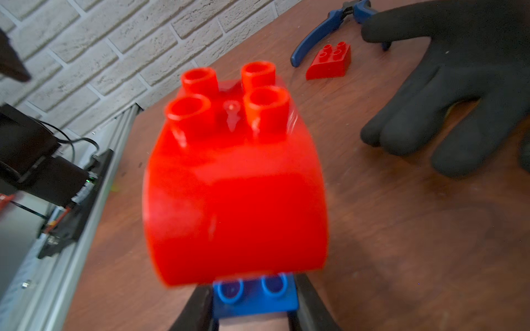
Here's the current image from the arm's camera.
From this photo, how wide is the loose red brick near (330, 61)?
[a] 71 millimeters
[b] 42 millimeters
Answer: [b] 42 millimeters
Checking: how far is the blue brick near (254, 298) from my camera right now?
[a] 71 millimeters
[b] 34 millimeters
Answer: [a] 71 millimeters
